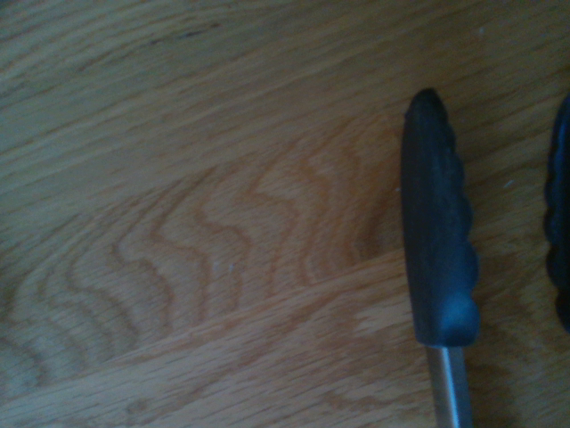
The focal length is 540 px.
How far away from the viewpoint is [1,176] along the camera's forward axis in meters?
0.188

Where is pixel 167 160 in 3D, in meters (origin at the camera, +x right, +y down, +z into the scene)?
(-0.041, -0.017, 0.190)

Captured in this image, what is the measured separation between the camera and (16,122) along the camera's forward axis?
192 millimetres

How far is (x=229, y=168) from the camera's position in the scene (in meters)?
0.189

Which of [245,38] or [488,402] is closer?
[488,402]

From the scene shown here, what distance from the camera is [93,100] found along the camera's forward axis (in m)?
0.194

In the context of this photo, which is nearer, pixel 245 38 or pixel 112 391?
pixel 112 391

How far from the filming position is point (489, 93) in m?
0.196

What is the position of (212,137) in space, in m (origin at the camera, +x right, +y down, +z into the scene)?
(-0.026, -0.025, 0.192)

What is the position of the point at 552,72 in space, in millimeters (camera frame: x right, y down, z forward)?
(96, -49, 197)

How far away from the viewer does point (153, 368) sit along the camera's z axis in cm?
17.6

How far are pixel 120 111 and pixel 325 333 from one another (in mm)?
105

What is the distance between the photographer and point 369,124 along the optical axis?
19.3 cm

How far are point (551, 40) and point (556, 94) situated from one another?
0.021m

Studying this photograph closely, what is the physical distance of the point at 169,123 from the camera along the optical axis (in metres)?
0.193

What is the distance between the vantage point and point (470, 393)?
0.176 meters

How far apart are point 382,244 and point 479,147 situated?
5.0 cm

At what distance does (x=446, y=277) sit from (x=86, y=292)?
115 mm

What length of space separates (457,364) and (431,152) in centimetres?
6.3
